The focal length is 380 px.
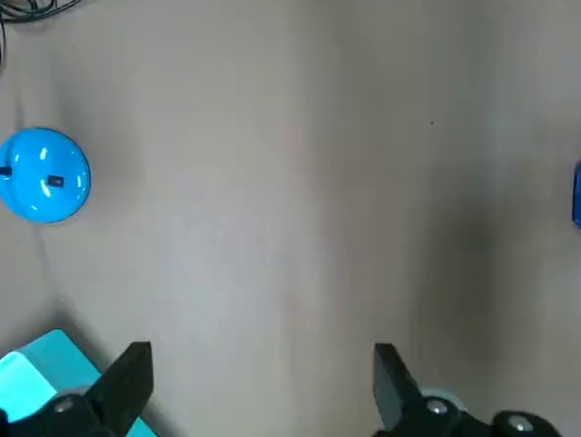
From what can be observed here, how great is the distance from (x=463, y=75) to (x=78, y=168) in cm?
59.3

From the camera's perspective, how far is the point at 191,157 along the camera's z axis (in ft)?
1.873

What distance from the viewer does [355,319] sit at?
0.609 meters

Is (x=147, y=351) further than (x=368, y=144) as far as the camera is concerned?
No

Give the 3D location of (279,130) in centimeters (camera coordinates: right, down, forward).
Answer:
(-1.7, -13.1, 56.9)

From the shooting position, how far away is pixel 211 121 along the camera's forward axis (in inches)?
22.23

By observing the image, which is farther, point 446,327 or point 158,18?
point 446,327

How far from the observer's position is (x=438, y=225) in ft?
1.941

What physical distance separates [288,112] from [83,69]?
30.8cm

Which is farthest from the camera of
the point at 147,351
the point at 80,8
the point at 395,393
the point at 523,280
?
the point at 523,280

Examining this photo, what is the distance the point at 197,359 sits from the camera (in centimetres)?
61.2

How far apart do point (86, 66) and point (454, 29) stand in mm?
541

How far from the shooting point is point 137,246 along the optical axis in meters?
0.587

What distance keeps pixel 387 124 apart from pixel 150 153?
0.360 m

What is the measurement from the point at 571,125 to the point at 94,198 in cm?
73.7

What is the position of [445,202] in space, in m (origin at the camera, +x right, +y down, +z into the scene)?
(0.240, -0.024, 0.587)

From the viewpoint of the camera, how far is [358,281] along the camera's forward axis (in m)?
0.601

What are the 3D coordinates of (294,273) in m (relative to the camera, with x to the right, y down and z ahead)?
(0.007, 0.086, 0.597)

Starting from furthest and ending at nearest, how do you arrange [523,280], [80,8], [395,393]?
[523,280], [80,8], [395,393]

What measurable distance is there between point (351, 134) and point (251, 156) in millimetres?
154

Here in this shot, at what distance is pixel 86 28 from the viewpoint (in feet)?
1.785

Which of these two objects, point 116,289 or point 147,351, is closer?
point 147,351

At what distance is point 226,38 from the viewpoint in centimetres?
55.0
